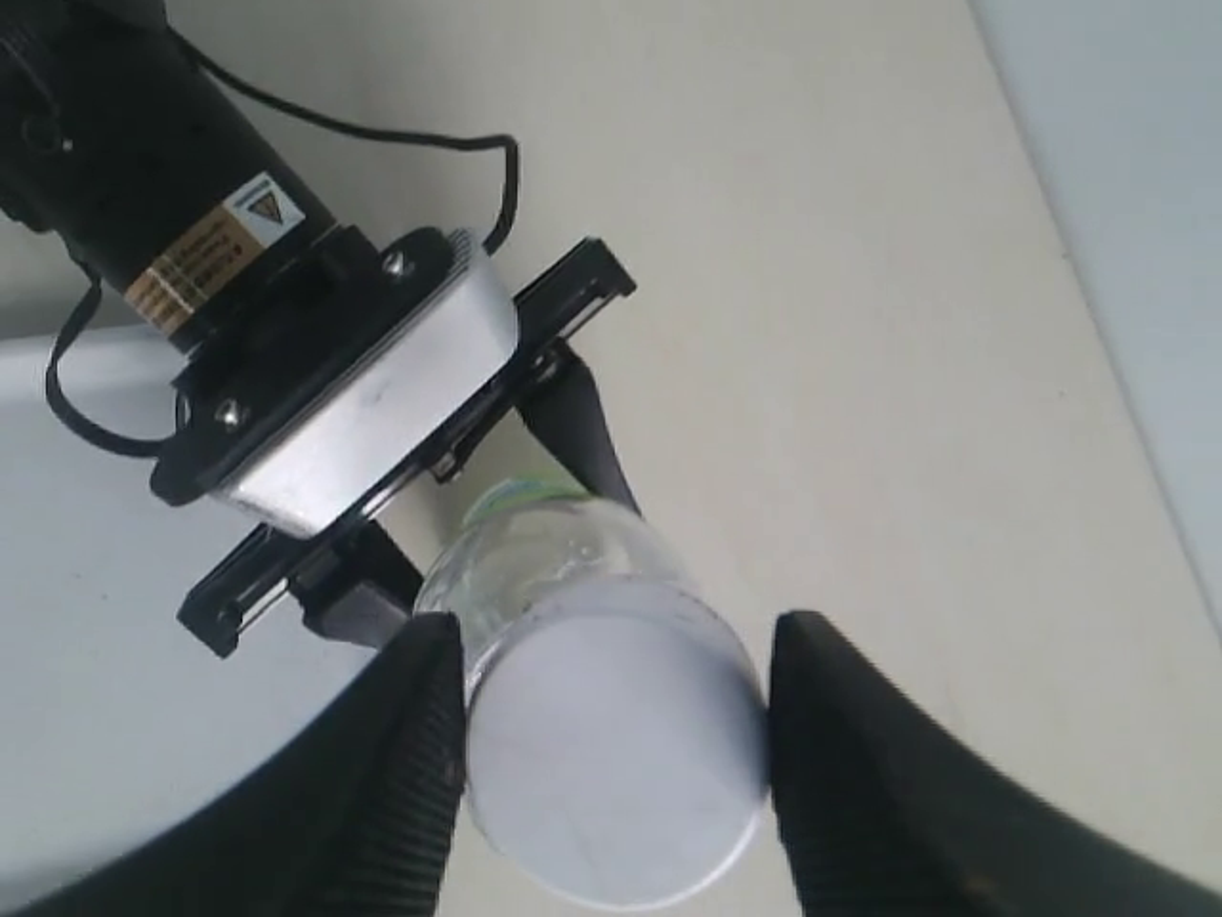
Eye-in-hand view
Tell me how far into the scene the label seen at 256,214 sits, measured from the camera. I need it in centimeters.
About 23.8 centimeters from the camera.
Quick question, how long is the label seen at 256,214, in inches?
Somewhere around 1.9 inches.
